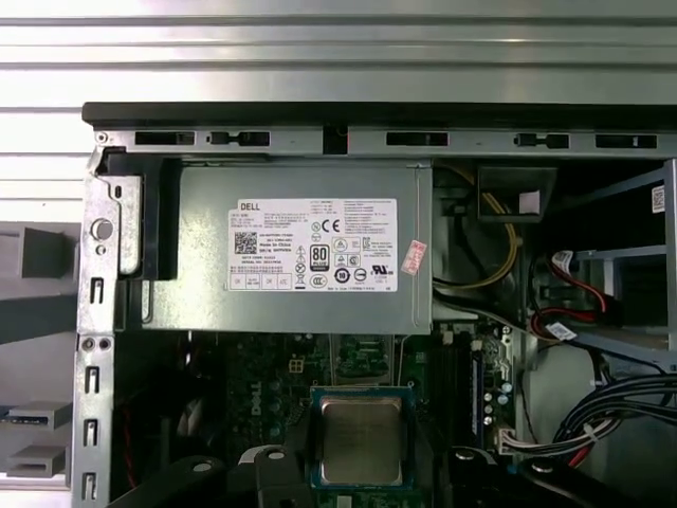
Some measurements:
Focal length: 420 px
**What's the biggest dimension of the power supply?
1: 15.8 cm
2: 7.6 cm
3: 11.0 cm**
3

**How wide do my fingers need to spread to hold the power supply?
1: 5.3 cm
2: 11.4 cm
3: 7.8 cm**
3

**From this vantage point, how far off is the power supply?
1: 13.4 cm
2: 9.4 cm
3: 19.2 cm**
3

